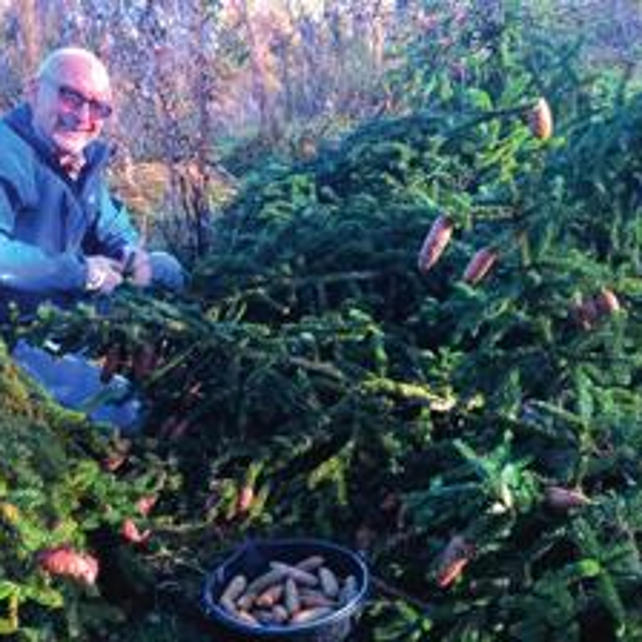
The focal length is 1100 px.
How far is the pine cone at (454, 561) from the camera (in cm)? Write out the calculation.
Edges: (467, 539), (436, 585)
Physical span ≈ 13.2 cm
Span in pixels = √((467 - 436)² + (585 - 539)²) = 55 px
Distance from the camera = focal length · physical span / span in pixels = 1100 · 13.2 / 55 = 264.0 cm
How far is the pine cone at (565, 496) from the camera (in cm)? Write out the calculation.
Edges: (545, 496), (591, 501)
Physical span ≈ 11.0 cm
Span in pixels = √((591 - 545)² + (501 - 496)²) = 46 px
Distance from the camera = focal length · physical span / span in pixels = 1100 · 11.0 / 46 = 263.0 cm
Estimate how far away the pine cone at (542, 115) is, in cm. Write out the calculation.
Edges: (538, 98), (543, 139)
Physical span ≈ 11.4 cm
Span in pixels = √((543 - 538)² + (139 - 98)²) = 41 px
Distance from the camera = focal length · physical span / span in pixels = 1100 · 11.4 / 41 = 305.9 cm
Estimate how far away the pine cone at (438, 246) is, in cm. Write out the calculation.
Edges: (449, 216), (422, 270)
Physical span ≈ 15.3 cm
Span in pixels = √((449 - 422)² + (270 - 216)²) = 60 px
Distance from the camera = focal length · physical span / span in pixels = 1100 · 15.3 / 60 = 280.5 cm
